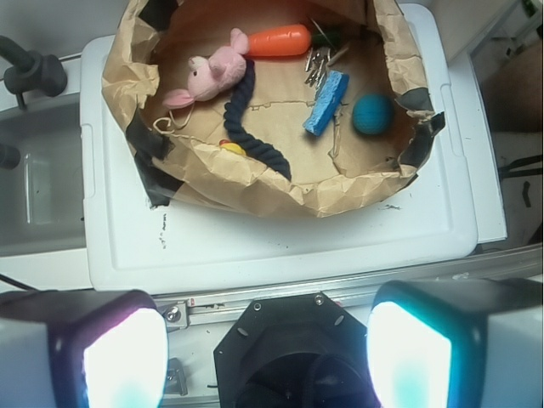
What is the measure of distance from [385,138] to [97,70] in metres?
0.336

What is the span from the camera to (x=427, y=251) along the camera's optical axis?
28.7cm

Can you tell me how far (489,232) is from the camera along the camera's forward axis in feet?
0.941

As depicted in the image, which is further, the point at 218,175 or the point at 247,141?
the point at 247,141

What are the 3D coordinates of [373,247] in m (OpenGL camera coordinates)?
(0.120, -0.041, -0.290)

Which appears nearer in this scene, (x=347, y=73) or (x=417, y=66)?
(x=417, y=66)

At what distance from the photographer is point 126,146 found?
307 millimetres

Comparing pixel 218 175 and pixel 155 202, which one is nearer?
pixel 218 175

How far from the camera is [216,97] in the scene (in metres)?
0.306

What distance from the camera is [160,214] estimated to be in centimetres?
30.0

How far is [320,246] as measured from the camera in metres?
0.292

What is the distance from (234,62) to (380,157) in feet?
0.587

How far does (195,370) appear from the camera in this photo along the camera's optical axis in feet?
0.933

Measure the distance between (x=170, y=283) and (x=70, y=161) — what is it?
0.182 meters

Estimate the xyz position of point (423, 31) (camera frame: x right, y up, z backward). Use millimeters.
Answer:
(193, 206, -306)

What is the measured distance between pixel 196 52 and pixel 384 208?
270mm

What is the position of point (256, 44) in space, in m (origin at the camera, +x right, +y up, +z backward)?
(-0.002, 0.176, -0.295)

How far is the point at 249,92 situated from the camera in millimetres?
300

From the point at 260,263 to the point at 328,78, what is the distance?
0.678 ft

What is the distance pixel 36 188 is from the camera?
0.310 metres

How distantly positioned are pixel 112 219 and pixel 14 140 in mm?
169
